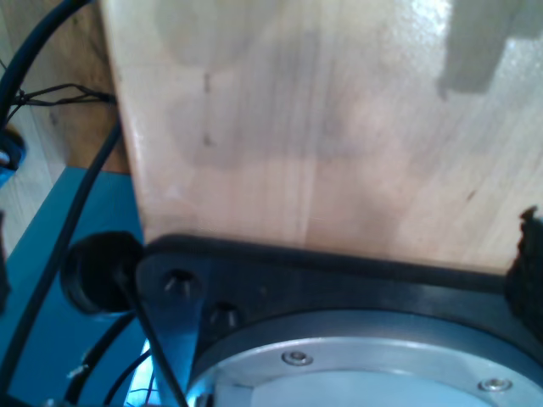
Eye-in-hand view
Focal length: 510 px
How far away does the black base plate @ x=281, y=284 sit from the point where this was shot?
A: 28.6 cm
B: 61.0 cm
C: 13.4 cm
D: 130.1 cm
C: 13.4 cm
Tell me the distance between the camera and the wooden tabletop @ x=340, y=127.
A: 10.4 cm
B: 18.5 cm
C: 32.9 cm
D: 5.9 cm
A: 10.4 cm
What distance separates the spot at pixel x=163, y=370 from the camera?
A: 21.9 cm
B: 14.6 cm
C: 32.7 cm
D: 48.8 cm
B: 14.6 cm
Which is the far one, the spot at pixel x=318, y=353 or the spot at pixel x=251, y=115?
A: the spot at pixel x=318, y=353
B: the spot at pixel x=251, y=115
A: the spot at pixel x=318, y=353
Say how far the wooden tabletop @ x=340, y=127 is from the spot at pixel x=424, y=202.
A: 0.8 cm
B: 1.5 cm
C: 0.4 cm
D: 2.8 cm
D: 2.8 cm
